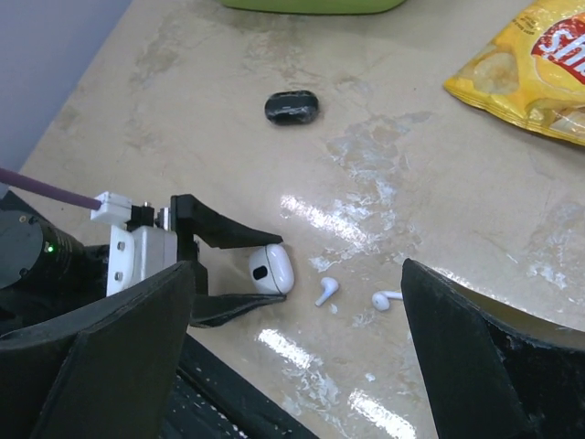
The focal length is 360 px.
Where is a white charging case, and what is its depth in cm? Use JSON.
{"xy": [271, 269], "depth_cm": 36.3}
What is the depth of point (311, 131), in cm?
42.5
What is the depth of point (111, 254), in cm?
23.4
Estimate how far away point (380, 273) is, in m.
0.350
